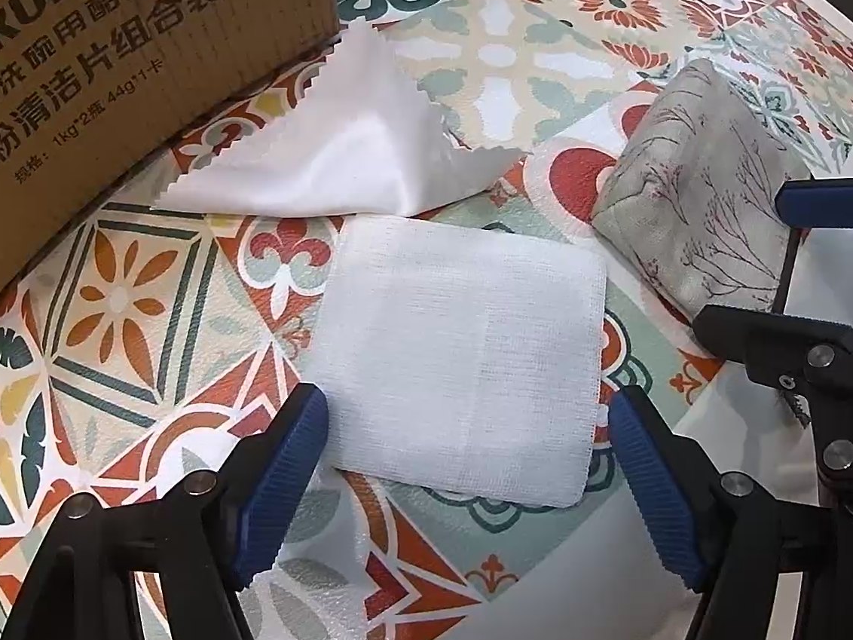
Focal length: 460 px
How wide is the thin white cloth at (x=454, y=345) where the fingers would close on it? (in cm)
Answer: Close to 8.3 cm.
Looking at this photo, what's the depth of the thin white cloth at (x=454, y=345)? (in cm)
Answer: Maybe 12.6 cm.
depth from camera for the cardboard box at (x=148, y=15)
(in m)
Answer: Somewhere near 0.111 m.
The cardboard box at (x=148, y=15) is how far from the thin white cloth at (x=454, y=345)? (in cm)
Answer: That's roughly 15.0 cm.
